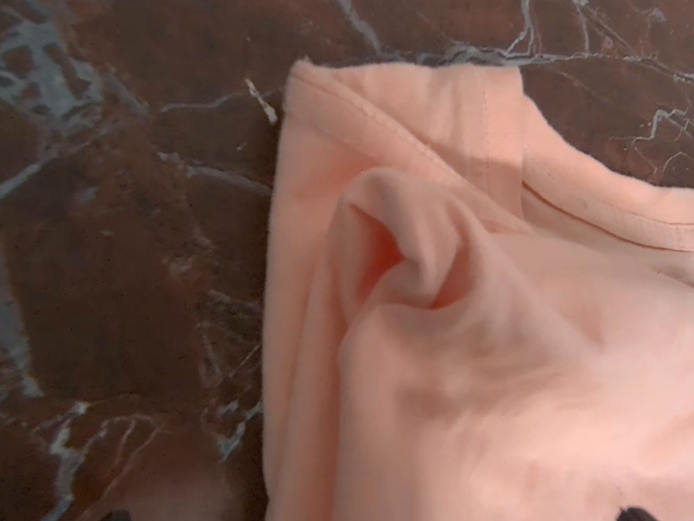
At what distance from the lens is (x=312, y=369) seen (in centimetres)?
12.2

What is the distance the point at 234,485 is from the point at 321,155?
0.080m

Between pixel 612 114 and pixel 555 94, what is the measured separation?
31 millimetres

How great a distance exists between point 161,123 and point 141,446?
7.0 centimetres

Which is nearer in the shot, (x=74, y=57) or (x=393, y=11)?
(x=74, y=57)

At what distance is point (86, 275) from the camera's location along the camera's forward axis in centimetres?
11.1

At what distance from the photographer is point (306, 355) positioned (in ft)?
0.400

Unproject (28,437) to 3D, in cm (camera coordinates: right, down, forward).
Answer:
(-6.5, 3.4, 10.5)

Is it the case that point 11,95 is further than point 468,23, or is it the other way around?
point 468,23

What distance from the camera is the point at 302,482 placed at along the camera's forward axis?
4.67 inches

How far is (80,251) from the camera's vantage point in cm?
11.1

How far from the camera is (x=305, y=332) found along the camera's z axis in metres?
0.123

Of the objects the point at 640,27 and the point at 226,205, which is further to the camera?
the point at 640,27

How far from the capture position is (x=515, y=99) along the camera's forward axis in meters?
0.156

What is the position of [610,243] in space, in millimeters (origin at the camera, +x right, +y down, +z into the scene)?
(99, -6, 178)

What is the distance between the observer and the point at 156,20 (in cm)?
12.0

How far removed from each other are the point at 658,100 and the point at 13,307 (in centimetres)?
23.3
